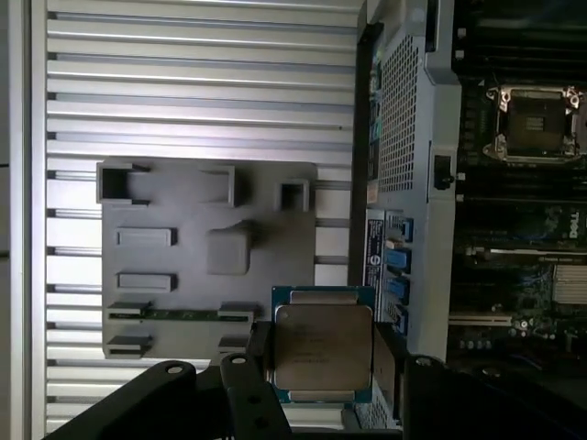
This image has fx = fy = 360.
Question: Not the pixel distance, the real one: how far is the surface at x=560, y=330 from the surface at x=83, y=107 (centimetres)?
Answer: 54.3 cm

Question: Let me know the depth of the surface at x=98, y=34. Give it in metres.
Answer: Close to 0.364 m.

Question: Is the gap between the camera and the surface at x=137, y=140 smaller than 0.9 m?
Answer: yes

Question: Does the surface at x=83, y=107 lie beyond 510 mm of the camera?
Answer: no

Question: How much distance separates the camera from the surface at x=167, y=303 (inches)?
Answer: Approximately 14.8 in.

